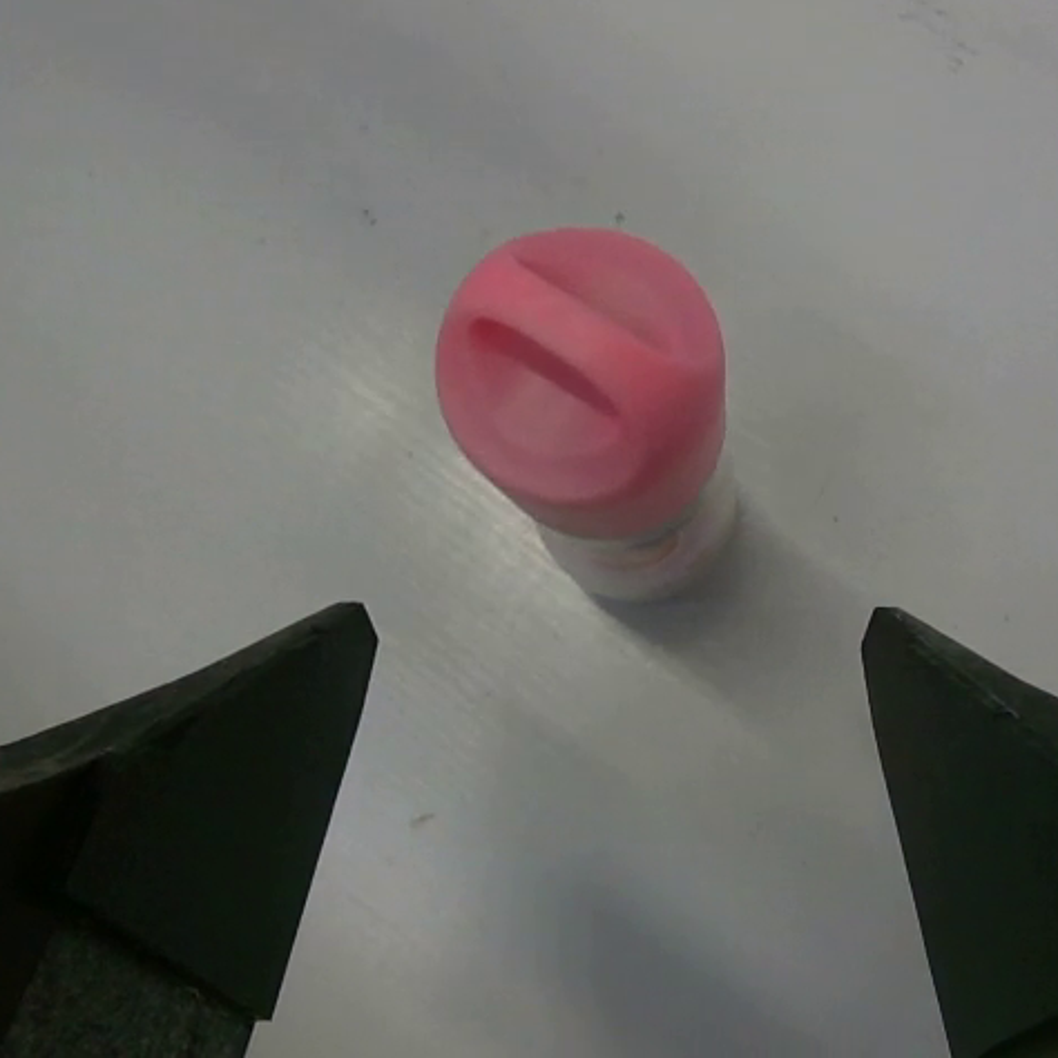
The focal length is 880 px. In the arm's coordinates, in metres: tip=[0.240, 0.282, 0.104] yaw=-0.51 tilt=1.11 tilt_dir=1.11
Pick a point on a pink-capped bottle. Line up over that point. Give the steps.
Pink-capped bottle: at (579, 376)
Going straight down, the gripper lands at: (658, 664)
Offset right in the image ≈ 0.001 m
Offset up in the image ≈ 0.028 m
Image right, in the arm's axes = (cos(yaw), sin(yaw)) = (cos(-0.51), sin(-0.51)) = (0.873, -0.488)
Image up, in the arm's axes = (-sin(yaw), cos(yaw)) = (0.488, 0.873)
Move = offset right × image right + offset up × image up = 0.001 × (0.873, -0.488) + 0.028 × (0.488, 0.873) = (0.015, 0.024) m
New position = tip + move = (0.240, 0.282) + (0.015, 0.024) = (0.255, 0.306) m
Distance to move = √(0.015² + 0.024²) = 0.028 m
Lined up before moving (within 0.02 m)? 0.028 ≥ 0.02, so no
